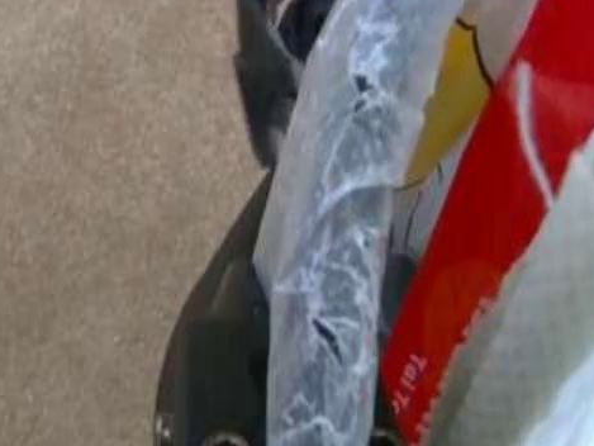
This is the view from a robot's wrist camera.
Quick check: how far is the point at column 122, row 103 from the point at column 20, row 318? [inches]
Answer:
5.8 inches.
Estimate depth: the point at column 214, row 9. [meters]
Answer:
0.518 meters.
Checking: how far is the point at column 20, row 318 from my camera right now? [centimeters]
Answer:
37.7 centimeters.
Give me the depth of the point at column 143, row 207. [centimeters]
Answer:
43.3 centimeters.
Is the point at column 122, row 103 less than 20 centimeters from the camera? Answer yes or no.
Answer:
No.
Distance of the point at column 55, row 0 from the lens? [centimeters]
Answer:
47.3 centimeters.
